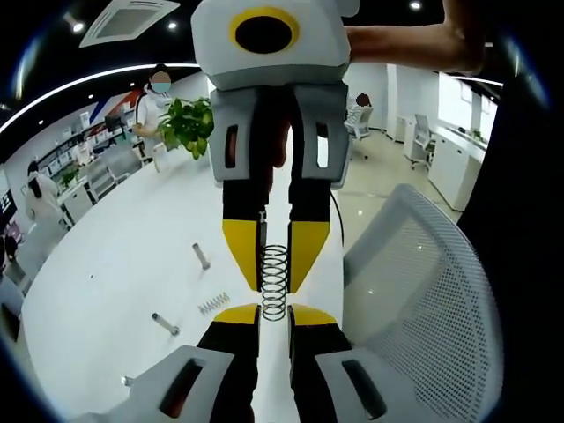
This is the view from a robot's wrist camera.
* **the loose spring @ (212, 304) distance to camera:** 26 cm
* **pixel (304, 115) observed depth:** 9 cm
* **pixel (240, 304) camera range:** 26 cm
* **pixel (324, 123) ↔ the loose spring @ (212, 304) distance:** 28 cm
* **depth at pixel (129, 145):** 168 cm
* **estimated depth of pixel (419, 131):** 207 cm
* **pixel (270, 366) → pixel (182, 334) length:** 14 cm
